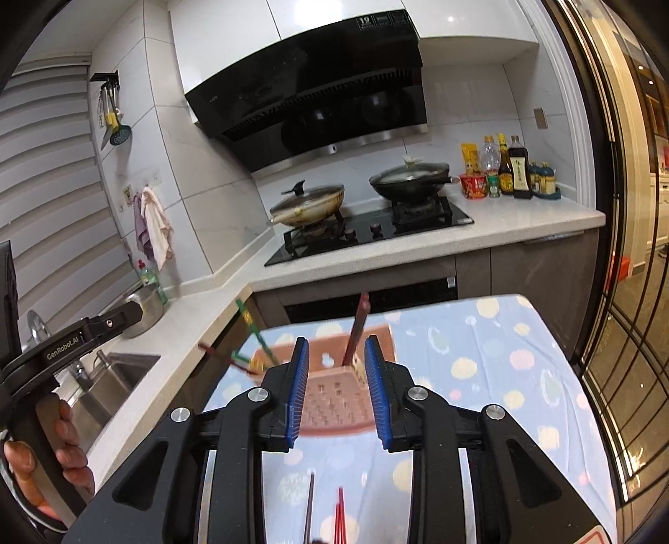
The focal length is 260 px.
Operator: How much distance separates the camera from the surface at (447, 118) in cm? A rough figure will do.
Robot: 97 cm
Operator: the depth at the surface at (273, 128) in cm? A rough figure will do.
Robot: 98 cm
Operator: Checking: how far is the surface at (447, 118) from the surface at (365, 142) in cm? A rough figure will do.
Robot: 43 cm
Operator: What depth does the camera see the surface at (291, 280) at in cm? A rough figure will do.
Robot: 82 cm
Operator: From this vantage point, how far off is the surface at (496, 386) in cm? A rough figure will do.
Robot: 32 cm
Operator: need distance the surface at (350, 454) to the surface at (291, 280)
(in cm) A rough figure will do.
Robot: 59 cm
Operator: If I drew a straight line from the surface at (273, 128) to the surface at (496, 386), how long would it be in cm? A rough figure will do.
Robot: 118 cm
